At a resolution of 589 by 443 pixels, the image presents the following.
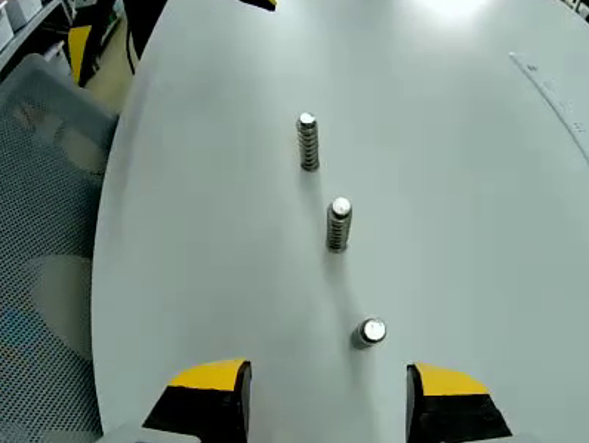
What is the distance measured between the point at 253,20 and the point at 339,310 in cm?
43.4

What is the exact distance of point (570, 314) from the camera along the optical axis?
192mm

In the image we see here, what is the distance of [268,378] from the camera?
200 mm

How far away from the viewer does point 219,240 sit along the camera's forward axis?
0.819 ft

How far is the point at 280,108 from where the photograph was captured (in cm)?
31.2

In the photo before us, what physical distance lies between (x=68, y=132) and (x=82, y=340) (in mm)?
228

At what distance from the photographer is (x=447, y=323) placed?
206 mm

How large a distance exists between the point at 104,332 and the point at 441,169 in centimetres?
33.4

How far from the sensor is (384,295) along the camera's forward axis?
0.724 feet

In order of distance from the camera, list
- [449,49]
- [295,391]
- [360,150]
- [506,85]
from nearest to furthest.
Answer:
1. [295,391]
2. [360,150]
3. [506,85]
4. [449,49]

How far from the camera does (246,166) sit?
28.1 cm

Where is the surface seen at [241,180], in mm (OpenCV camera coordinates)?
(-47, -36, 275)

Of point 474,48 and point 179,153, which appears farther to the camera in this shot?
point 474,48

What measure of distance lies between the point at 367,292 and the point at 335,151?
5.18 inches

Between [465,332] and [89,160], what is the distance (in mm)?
416

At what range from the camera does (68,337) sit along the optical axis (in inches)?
8.72

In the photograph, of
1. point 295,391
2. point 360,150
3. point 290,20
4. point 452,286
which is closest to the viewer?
point 295,391

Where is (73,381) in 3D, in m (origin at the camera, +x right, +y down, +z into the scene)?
(-0.201, 0.141, 0.202)

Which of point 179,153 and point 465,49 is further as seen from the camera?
point 465,49

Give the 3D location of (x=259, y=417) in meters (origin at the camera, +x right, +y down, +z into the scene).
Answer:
(-0.027, 0.135, 0.188)

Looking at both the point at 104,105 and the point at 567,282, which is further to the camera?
the point at 104,105

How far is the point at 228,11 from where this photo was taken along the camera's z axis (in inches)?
17.24

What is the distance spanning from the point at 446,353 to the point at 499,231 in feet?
0.389
